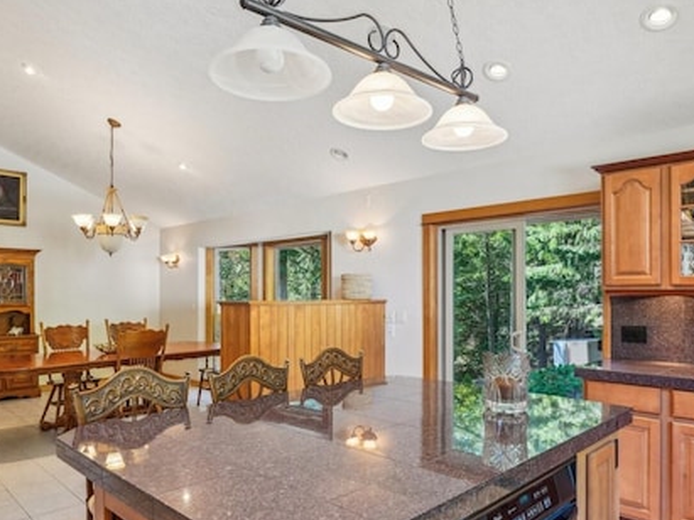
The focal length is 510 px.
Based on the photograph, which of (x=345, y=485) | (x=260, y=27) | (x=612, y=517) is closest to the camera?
(x=345, y=485)

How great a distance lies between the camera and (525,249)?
4.04 m

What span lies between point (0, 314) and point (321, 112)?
5.47 m

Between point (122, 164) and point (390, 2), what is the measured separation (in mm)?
4387

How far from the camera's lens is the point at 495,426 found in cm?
159

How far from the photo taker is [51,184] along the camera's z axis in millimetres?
7438

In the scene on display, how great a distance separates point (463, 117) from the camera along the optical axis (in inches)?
73.8

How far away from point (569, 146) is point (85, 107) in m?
4.35

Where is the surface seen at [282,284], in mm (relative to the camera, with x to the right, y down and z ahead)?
(-806, 330, 6571)

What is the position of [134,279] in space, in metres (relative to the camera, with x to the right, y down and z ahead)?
(-3.27, 0.33, 8.07)

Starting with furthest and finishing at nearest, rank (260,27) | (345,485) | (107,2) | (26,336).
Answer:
1. (26,336)
2. (107,2)
3. (260,27)
4. (345,485)

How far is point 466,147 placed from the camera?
80.7 inches

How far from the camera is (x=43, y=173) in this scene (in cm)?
737

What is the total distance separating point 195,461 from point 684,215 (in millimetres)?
2921

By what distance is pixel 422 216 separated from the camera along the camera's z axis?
4636 millimetres

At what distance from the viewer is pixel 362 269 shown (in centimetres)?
515

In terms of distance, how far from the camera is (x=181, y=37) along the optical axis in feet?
12.1

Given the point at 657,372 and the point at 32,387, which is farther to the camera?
the point at 32,387

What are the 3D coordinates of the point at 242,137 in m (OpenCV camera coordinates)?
(-0.95, -1.11, 4.84)

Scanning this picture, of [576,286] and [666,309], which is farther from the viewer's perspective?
[576,286]

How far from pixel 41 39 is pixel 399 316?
3680mm

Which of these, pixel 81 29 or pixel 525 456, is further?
pixel 81 29

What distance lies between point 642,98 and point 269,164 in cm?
332
